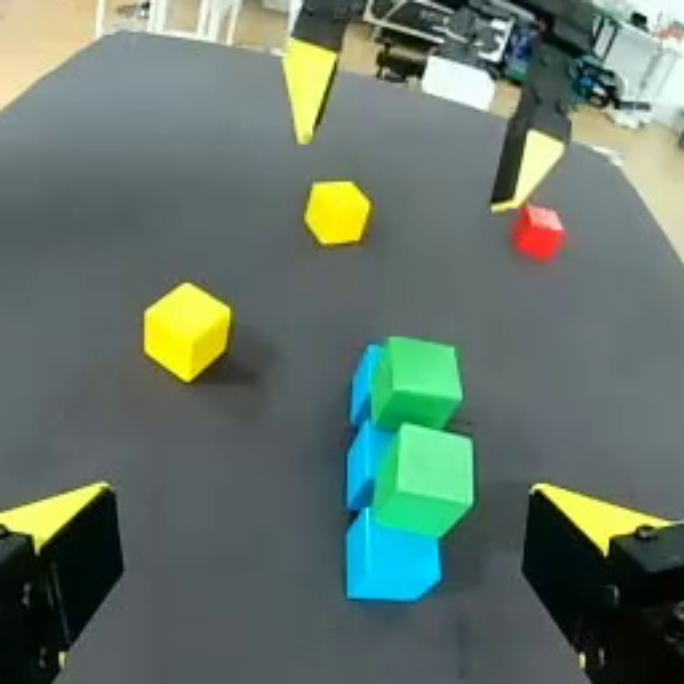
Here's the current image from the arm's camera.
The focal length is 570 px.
Operator: Edge to edge, how wide is the yellow cube at pixel (185, 327)?
Robot: Probably around 4cm.
Operator: How much distance separates the camera from the yellow cube at pixel (185, 327)?
Robot: That's 25cm.
